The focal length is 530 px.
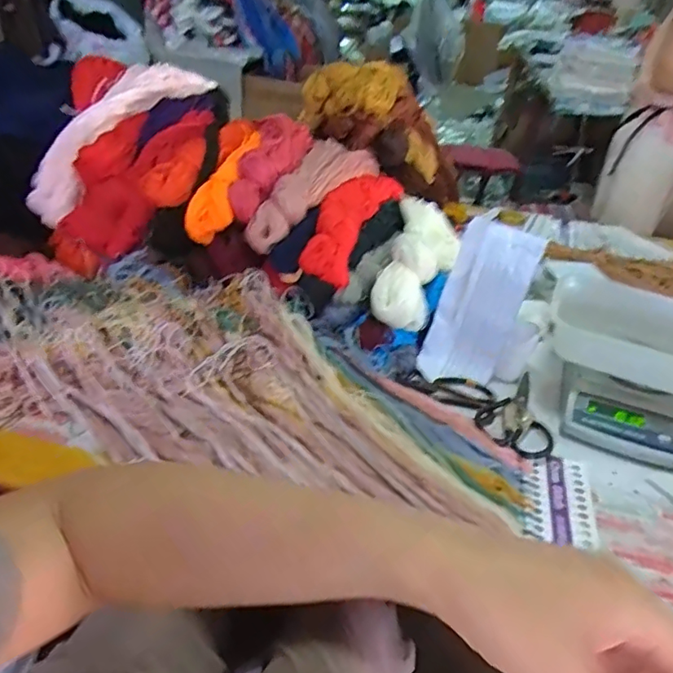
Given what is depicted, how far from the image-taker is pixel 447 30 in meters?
2.19

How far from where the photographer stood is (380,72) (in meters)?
1.12

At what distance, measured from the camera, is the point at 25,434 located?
2.263 ft

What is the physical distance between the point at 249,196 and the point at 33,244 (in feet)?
1.24

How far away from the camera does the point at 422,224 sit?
905 mm

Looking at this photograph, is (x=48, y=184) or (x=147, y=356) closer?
(x=147, y=356)

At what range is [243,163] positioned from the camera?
83.5 centimetres

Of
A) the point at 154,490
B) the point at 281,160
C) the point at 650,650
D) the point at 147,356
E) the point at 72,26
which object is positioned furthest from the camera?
the point at 72,26

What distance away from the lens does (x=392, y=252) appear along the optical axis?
0.86m

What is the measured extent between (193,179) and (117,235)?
0.540 ft

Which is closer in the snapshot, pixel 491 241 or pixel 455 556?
pixel 455 556

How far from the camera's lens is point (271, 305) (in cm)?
82.2

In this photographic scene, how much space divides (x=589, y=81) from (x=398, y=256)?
6.091 ft

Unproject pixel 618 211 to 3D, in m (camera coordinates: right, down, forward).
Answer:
(0.838, -0.372, 1.575)

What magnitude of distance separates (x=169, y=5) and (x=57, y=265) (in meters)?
2.01

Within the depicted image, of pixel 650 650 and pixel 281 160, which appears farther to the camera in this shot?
pixel 281 160

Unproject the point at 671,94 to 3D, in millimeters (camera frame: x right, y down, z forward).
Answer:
(875, -633, 1381)

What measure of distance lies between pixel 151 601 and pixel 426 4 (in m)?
2.39

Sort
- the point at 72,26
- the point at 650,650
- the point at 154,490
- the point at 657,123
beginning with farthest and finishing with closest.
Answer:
the point at 72,26 → the point at 657,123 → the point at 154,490 → the point at 650,650

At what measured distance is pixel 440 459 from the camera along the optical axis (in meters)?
0.67

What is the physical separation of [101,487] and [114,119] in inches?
30.96

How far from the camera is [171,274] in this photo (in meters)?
0.86

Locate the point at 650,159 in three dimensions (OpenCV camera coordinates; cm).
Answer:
(87.9, -49.6, 148.0)
